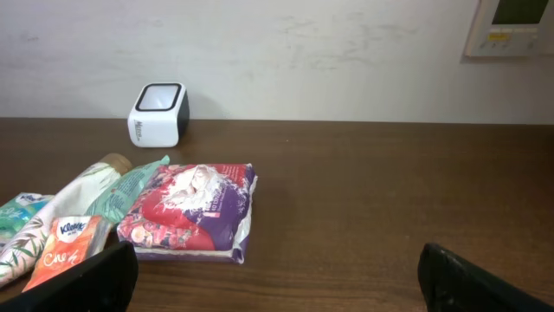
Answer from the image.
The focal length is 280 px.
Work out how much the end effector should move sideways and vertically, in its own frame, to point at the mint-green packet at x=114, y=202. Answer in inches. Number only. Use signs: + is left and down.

(7.0, 4.1)

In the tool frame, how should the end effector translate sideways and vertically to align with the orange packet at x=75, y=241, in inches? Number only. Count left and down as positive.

(7.5, 4.5)

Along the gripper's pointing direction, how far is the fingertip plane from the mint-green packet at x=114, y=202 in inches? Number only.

7.3

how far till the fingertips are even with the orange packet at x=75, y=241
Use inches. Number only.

5.3

